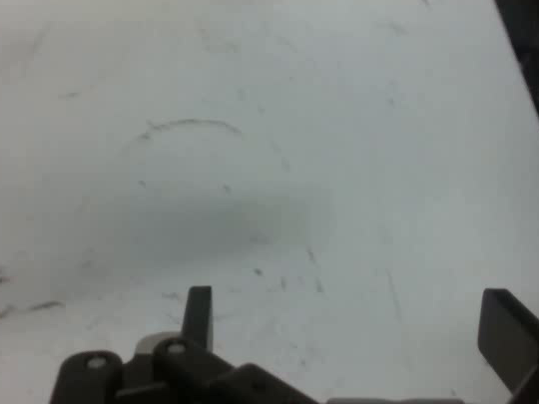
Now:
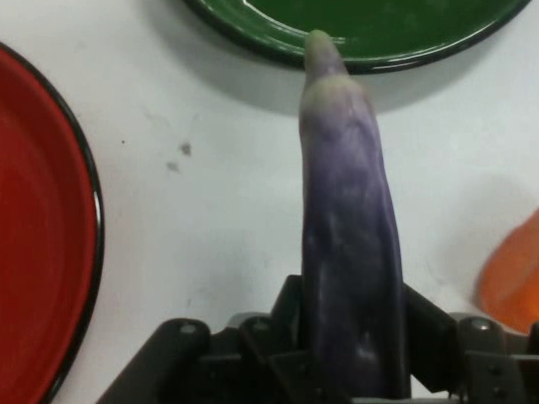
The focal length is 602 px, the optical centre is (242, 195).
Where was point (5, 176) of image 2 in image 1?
out of view
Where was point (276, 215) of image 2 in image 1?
out of view
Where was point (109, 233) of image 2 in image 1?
out of view
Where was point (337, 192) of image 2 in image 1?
out of view
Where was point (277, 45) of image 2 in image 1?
out of view
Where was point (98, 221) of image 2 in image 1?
out of view
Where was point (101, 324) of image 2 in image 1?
out of view
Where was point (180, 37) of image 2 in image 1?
out of view
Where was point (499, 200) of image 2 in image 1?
out of view
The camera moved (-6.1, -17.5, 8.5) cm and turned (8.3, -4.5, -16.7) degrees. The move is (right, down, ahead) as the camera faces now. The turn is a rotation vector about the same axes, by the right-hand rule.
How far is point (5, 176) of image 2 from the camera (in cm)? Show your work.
Same point in image 1: out of view, so can't triangulate
Depth by eye ≈ 31.4 cm
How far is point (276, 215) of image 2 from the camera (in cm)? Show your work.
Same point in image 1: out of view, so can't triangulate
Depth by eye ≈ 30.6 cm
